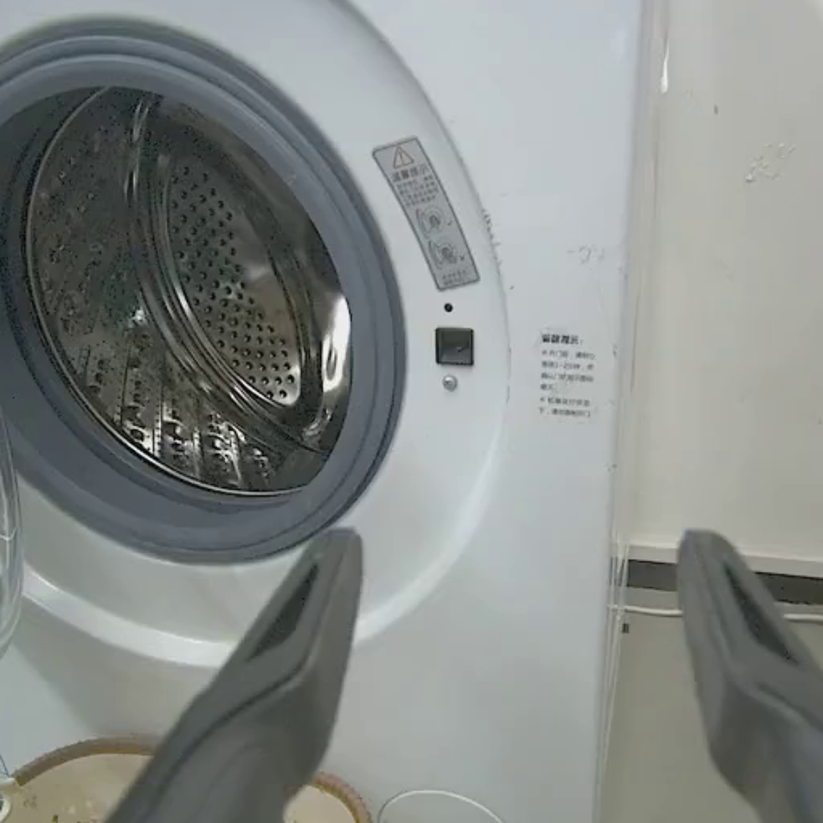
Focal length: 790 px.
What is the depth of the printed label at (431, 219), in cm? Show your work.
True size ≈ 8.2 cm
Endpoints: (394, 141), (463, 285)
Size in pixels = √((463 − 394)² + (285 − 141)²) = 160 px
Depth = focal length × true size / size in pixels = 790 × 8.2 / 160 = 40.5 cm
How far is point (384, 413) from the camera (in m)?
0.484
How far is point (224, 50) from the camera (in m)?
0.414
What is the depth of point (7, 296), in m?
0.566
